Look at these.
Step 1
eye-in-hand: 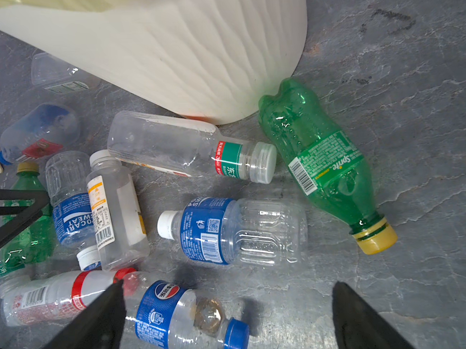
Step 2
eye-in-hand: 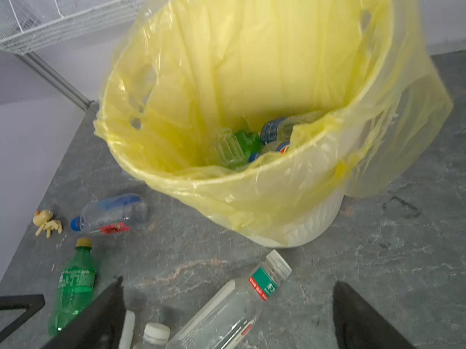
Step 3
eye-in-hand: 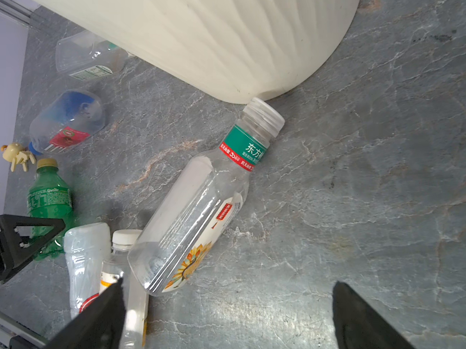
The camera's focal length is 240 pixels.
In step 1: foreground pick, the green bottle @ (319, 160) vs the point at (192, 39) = the point at (192, 39)
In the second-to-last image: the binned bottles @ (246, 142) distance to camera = 43cm
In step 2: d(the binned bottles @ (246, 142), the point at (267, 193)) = 29cm
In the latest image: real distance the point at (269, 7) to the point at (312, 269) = 20cm
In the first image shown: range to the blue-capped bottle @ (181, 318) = 25cm
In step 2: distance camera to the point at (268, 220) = 18cm
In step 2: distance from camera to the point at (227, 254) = 44cm
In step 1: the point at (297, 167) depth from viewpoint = 22cm
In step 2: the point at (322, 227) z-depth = 37cm
